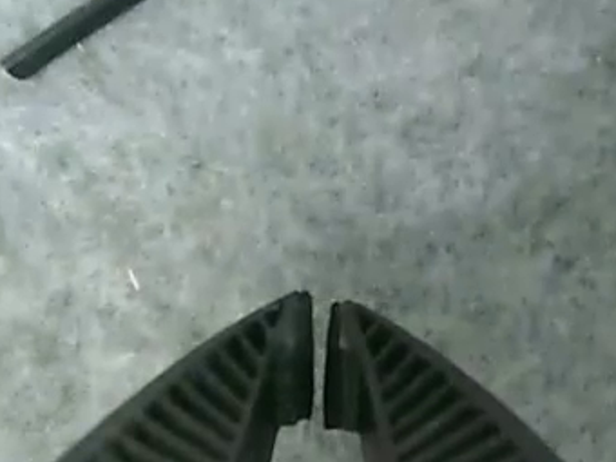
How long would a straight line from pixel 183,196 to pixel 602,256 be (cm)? approx 7.2 cm
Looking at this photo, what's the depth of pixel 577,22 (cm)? Its depth is about 13.6 cm.
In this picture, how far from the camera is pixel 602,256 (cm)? I'd estimate 13.5 cm.
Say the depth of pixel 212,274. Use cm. About 13.9 cm.
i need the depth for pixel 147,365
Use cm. It's about 14.0 cm away.
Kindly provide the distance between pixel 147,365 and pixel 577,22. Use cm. Straight line: 9.3 cm.
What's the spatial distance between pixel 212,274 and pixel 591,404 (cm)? Just about 6.7 cm.
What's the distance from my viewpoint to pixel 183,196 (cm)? Roughly 14.0 cm from the viewpoint.
